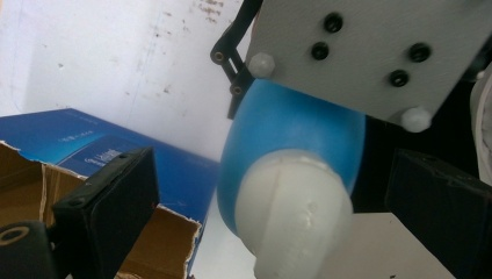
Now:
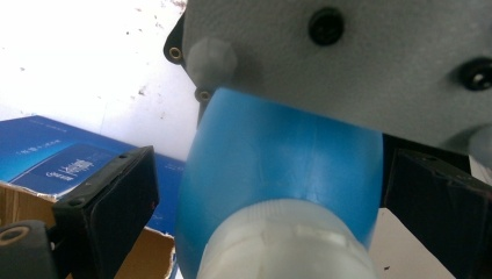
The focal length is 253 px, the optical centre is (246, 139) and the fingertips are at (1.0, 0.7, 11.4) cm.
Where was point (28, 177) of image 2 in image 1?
[70, 161]
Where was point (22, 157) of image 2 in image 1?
[64, 144]
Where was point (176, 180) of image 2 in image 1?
[196, 173]
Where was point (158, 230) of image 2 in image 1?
[183, 215]
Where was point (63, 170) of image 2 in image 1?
[98, 157]
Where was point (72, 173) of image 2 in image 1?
[106, 161]
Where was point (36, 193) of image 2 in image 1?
[77, 175]
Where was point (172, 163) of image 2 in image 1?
[191, 157]
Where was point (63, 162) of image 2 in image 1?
[97, 150]
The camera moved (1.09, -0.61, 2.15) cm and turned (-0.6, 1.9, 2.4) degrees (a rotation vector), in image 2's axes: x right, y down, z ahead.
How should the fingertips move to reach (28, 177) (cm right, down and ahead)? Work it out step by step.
Same point in image 1: (70, 161)
Lens distortion: small
Corrected for the turn = (70, 161) rotated by (0.6, -1.9, -2.4) degrees = (59, 167)
Disparity in x = 59 - 28 = 31 px
Pixels from centre = 59 - 246 = -187 px
Depth = (focal length × move right - pixels from centre × move ahead) / disparity = (253 × 1.09 - (-187) × 2.15) / 31 = (275.77 - (-402.05)) / 31 = 677.82 / 31 = 21.9 cm
Right of the camera ≈ -19.1 cm
Down from the camera ≈ 3.3 cm
From the fingertips = (right, down, depth) - fingertips = (-19.1, 3.3, 21.9) - (1.0, 0.7, 11.4) = (-20.1, 2.6, 10.5) cm
Between the fingers? no
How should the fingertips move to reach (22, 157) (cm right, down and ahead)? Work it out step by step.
Same point in image 1: (64, 144)
Lens distortion: small
Corrected for the turn = (64, 144) rotated by (0.6, -1.9, -2.4) degrees = (51, 149)
Disparity in x = 51 - 22 = 29 px
Pixels from centre = 51 - 246 = -195 px
Depth = (focal length × move right - pixels from centre × move ahead) / disparity = (253 × 1.09 - (-195) × 2.15) / 29 = (275.77 - (-419.25)) / 29 = 695.02 / 29 = 24.0 cm
Right of the camera ≈ -21.5 cm
Down from the camera ≈ 1.7 cm
From the fingertips = (right, down, depth) - fingertips = (-21.5, 1.7, 24.0) - (1.0, 0.7, 11.4) = (-22.5, 1.0, 12.6) cm
Between the fingers? no
